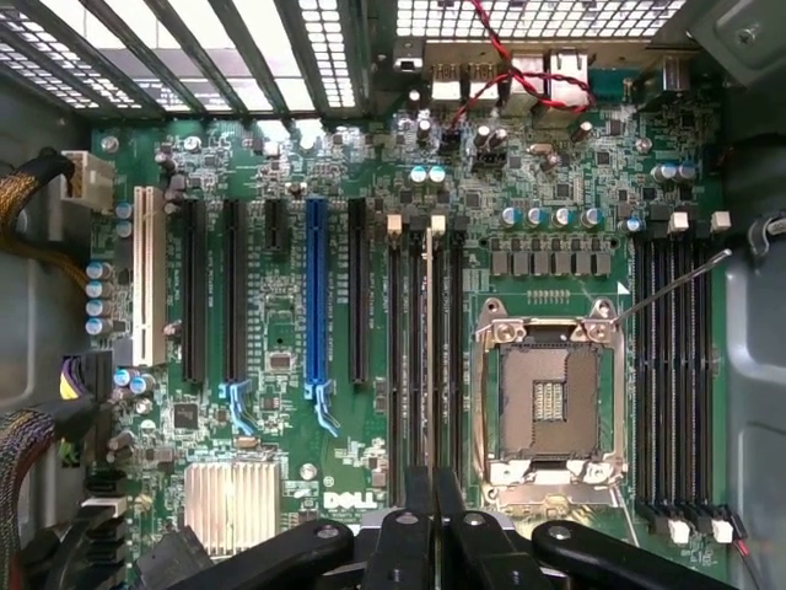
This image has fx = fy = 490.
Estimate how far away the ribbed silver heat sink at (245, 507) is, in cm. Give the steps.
Physical size ≈ 4.6 cm
Opposite edges: (184, 507), (279, 507)
Size in the image = 279 - 184 = 95 px
Distance from the camera = focal length * physical size / size in the image = 490 * 4.6 / 95 = 23.7 cm
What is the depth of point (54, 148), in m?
0.228
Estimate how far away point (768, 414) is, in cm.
22.0
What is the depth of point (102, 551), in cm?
23.4
